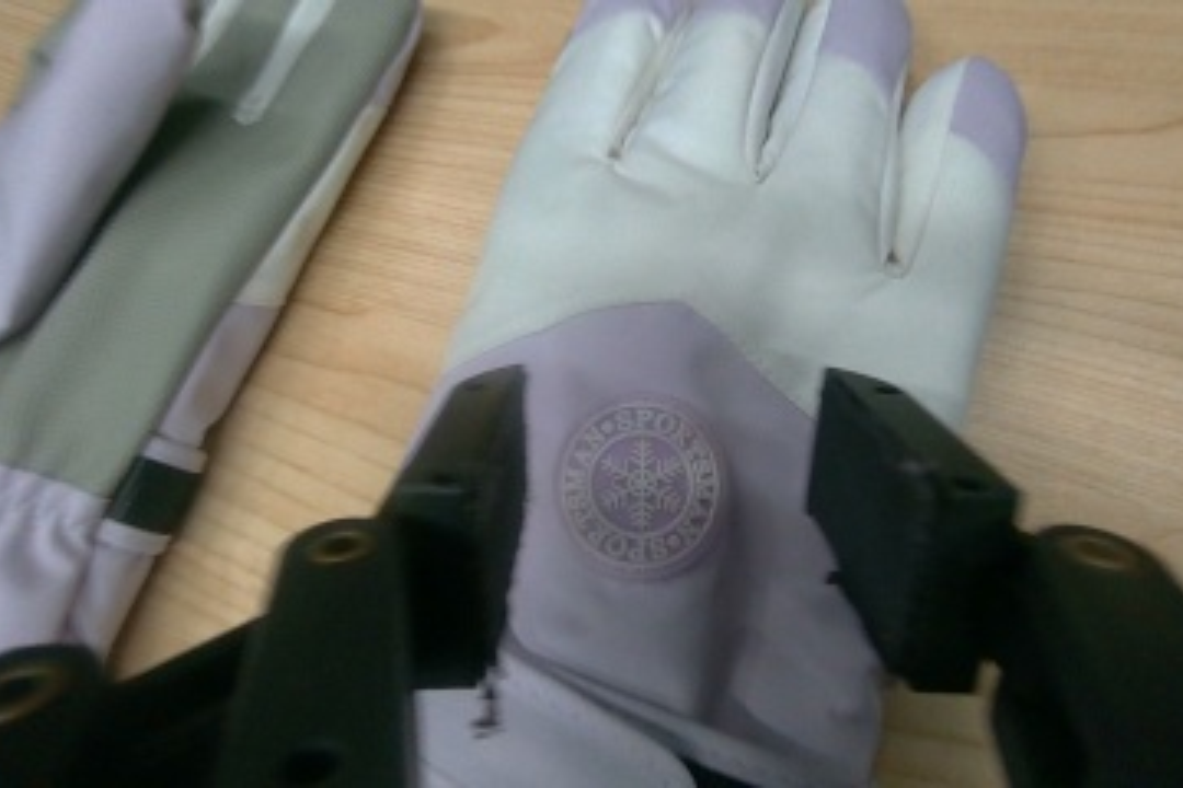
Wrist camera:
Prompt: If the camera panned right, would the glove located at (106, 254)'s distance from the centre of the view grow?
Response: Yes.

Prompt: To touch the glove and then the round embossed badge, should the gripper travel to the right or left?
Response: Right.

